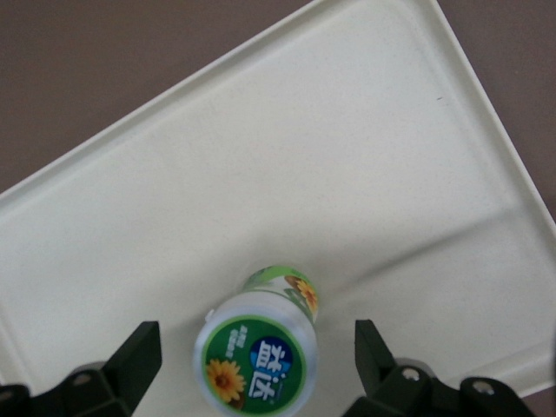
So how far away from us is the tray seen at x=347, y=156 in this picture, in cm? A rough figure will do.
21
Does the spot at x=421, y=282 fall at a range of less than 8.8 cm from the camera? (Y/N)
N.
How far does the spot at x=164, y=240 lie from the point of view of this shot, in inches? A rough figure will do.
9
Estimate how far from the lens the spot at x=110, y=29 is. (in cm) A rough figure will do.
23
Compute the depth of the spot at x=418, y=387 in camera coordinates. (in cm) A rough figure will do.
9
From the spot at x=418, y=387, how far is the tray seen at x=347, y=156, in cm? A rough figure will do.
15
